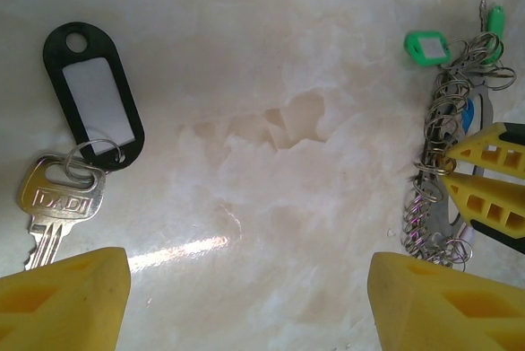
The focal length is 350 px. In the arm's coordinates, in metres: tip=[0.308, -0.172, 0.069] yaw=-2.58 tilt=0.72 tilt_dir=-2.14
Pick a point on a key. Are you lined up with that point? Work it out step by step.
Key: pixel (56, 206)
Spot straight below the gripper: (160, 207)
Offset right in the image ≈ -0.036 m
Offset up in the image ≈ 0.008 m
Image right, in the arm's axes = (cos(yaw), sin(yaw)) = (cos(-2.58), sin(-2.58)) = (-0.846, -0.533)
Image up, in the arm's axes = (-sin(yaw), cos(yaw)) = (0.533, -0.846)
Move = offset right * image right + offset up * image up = -0.036 * (-0.846, -0.533) + 0.008 * (0.533, -0.846) = (0.035, 0.012) m
Goal = tip + move = (0.308, -0.172) + (0.035, 0.012) = (0.343, -0.160) m
Distance to move = sqrt(0.035^2 + 0.012^2) = 0.037 m
Lined up (within 0.02 m)? 0.037 >= 0.02, so no
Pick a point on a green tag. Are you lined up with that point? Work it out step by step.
Green tag: pixel (426, 46)
Spot straight below the gripper: (160, 207)
Offset right in the image ≈ 0.179 m
Offset up in the image ≈ 0.070 m
Image right, in the arm's axes = (cos(yaw), sin(yaw)) = (cos(-2.58), sin(-2.58)) = (-0.846, -0.533)
Image up, in the arm's axes = (-sin(yaw), cos(yaw)) = (0.533, -0.846)
Move = offset right * image right + offset up * image up = 0.179 * (-0.846, -0.533) + 0.070 * (0.533, -0.846) = (-0.114, -0.155) m
Goal = tip + move = (0.308, -0.172) + (-0.114, -0.155) = (0.194, -0.327) m
Distance to move = sqrt((-0.114)^2 + (-0.155)^2) = 0.192 m
Lined up (within 0.02 m)? 0.192 >= 0.02, so no
